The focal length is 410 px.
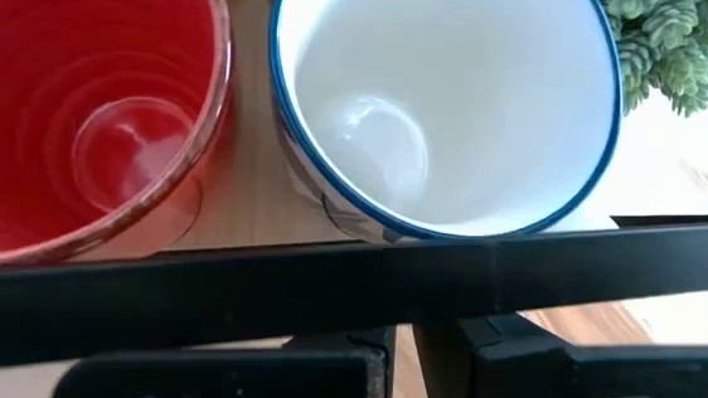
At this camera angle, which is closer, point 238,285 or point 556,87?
point 238,285

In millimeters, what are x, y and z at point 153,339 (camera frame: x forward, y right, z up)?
(55, -26, -18)

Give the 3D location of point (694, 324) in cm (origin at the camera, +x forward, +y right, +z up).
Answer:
(27.1, 23.6, -8.7)

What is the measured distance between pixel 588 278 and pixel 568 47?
6.6cm

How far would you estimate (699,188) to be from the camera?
287 mm

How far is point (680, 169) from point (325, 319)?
335 millimetres

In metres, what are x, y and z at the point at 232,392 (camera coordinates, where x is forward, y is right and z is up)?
(0.036, -0.011, -0.017)

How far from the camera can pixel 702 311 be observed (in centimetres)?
27.4

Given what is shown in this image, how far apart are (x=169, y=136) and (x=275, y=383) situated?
0.507 feet

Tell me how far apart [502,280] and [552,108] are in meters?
0.06

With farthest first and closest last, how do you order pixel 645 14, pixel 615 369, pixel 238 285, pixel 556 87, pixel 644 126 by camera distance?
1. pixel 644 126
2. pixel 645 14
3. pixel 556 87
4. pixel 238 285
5. pixel 615 369

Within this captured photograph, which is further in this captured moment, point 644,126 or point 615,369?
point 644,126

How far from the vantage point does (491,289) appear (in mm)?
63

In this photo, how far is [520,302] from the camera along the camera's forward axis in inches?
2.51

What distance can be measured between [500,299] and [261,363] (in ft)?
0.14

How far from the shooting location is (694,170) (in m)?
0.29

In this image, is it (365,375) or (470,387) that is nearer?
(365,375)

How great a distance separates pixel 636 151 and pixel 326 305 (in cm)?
30.5

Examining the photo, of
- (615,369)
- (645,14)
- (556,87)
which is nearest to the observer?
(615,369)

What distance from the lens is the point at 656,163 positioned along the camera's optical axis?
282 mm

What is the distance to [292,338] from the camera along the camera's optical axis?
6.3 centimetres

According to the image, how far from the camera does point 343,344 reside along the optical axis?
59 mm

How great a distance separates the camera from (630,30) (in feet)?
0.54
